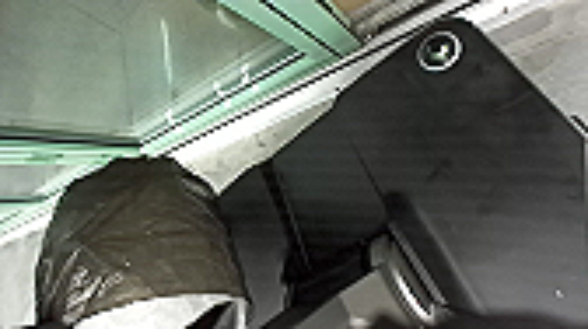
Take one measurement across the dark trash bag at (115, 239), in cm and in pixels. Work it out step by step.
Physical span ~ 22.8 cm
Opposite edges: (43, 251), (222, 222)
Apparent span = sqrt((222 - 43)**2 + (251 - 222)**2) = 181 px
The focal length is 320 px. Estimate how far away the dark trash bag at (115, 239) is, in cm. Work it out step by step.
Distance = focal length * physical span / apparent span = 320 * 22.8 / 181 = 40.3 cm
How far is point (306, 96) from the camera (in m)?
0.858
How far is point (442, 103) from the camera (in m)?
0.415
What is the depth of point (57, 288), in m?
0.361
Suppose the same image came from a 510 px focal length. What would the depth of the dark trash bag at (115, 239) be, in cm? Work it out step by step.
Distance = focal length * physical span / apparent span = 510 * 22.8 / 181 = 64.2 cm
